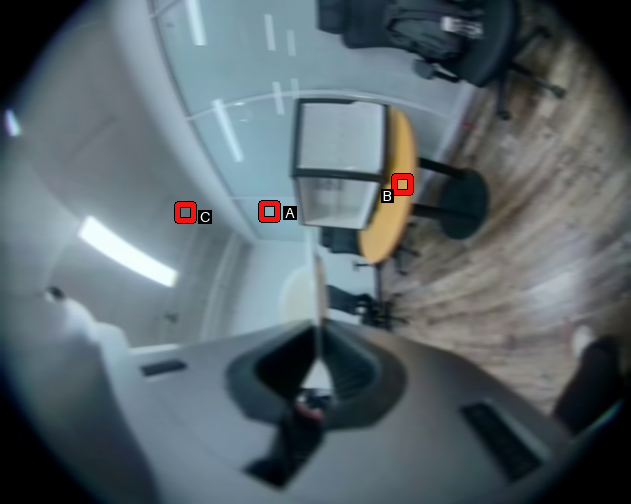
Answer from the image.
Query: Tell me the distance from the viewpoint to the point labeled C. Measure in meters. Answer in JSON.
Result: {"result_m": 2.03}
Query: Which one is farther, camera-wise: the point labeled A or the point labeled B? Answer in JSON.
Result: {"result": "point labeled A"}
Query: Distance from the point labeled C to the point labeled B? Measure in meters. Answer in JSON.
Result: {"result_m": 3.06}
